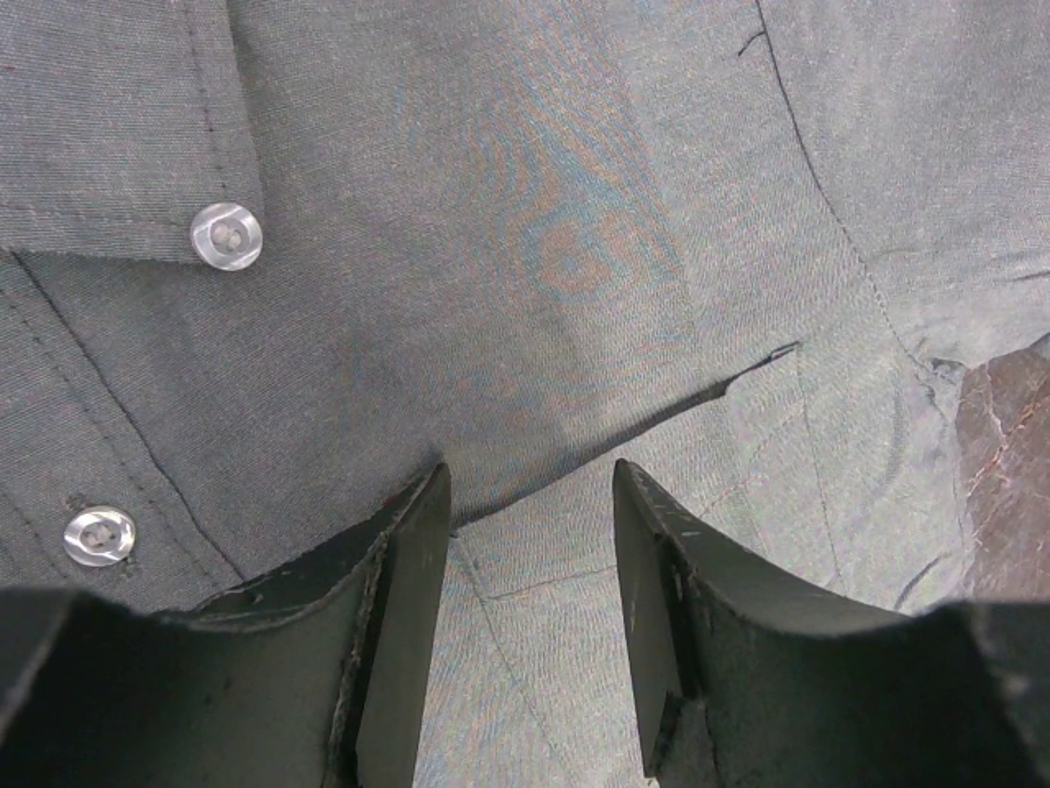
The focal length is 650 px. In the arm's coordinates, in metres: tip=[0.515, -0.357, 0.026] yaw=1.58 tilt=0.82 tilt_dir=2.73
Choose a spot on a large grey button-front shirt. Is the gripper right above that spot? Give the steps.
Large grey button-front shirt: at (552, 217)
Spot straight below the gripper: (512, 467)
Offset right in the picture: about 0.010 m
Offset up in the picture: about 0.059 m
Picture right, in the arm's axes = (cos(yaw), sin(yaw)) = (cos(1.58), sin(1.58)) = (-0.009, 1.000)
Picture up, in the arm's axes = (-sin(yaw), cos(yaw)) = (-1.000, -0.009)
Move = offset right * picture right + offset up * picture up = 0.010 * (-0.009, 1.000) + 0.059 * (-1.000, -0.009) = (-0.059, 0.009) m
Target = tip + move = (0.515, -0.357) + (-0.059, 0.009) = (0.456, -0.348) m
Distance to move = sqrt((-0.059)^2 + 0.009^2) = 0.060 m
Lined up (within 0.02 m)? 0.060 >= 0.02, so no
